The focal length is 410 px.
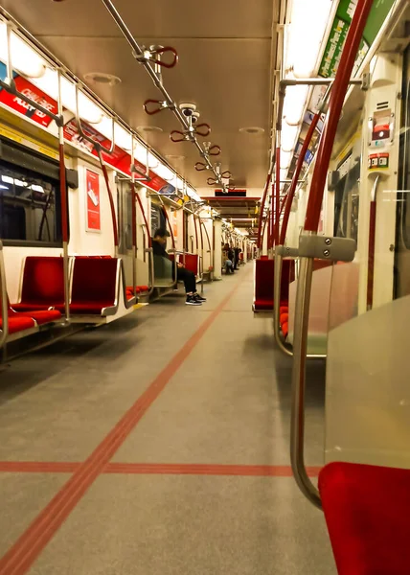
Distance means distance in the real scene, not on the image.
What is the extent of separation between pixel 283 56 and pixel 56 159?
354 cm

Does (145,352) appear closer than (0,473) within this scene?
No

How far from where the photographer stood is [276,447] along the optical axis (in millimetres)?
2197

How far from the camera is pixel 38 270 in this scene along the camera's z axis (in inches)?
185

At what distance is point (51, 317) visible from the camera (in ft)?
11.5

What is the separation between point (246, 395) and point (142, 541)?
5.39 ft

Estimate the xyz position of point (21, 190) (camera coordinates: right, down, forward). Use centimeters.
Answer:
(-216, -115, 482)

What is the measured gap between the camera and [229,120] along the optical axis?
623 centimetres

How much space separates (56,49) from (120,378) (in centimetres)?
336

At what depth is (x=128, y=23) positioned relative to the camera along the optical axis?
3.65 meters

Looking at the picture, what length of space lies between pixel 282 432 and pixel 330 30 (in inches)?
117

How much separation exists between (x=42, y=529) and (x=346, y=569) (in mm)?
1238

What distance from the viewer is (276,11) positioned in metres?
3.29

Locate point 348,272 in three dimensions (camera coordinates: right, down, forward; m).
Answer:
(0.57, -0.06, 1.62)

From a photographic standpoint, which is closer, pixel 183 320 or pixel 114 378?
pixel 114 378

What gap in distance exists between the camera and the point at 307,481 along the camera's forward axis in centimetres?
104

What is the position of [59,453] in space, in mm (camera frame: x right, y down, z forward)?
(-750, 859, 2113)

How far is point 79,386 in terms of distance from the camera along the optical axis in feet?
10.5

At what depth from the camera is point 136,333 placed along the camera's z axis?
5246 mm

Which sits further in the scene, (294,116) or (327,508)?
(294,116)

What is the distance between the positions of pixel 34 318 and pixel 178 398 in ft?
4.42

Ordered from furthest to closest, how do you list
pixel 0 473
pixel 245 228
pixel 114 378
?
pixel 245 228, pixel 114 378, pixel 0 473

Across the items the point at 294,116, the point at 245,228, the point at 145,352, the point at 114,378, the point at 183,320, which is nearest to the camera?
the point at 114,378
